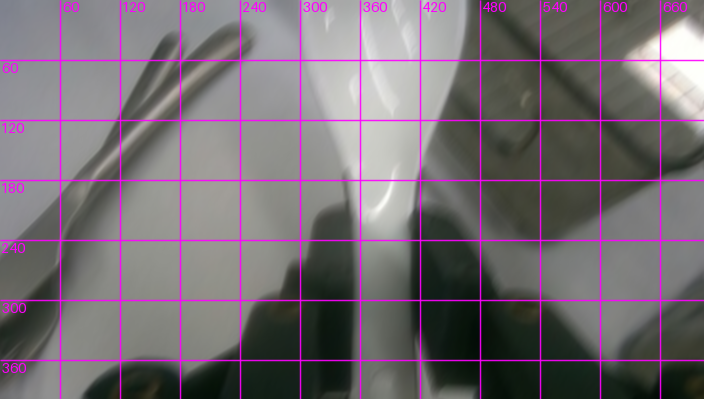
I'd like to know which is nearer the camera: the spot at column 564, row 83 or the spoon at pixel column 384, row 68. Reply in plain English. That's the spoon at pixel column 384, row 68.
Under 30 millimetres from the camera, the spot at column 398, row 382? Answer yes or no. No.
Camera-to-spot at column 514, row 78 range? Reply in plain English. The depth is 133 millimetres.
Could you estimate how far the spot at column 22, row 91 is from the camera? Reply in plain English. 205 millimetres, roughly.
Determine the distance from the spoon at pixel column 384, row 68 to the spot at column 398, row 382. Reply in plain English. Roughly 66 millimetres.
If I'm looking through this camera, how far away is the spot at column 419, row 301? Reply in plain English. Roughly 85 millimetres.
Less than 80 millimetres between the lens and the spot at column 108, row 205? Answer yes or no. No.
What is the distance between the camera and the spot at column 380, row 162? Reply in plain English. 89 millimetres from the camera.
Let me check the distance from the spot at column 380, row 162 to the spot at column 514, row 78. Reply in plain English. ~69 millimetres
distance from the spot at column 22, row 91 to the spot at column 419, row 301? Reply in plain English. Best guess: 226 millimetres.
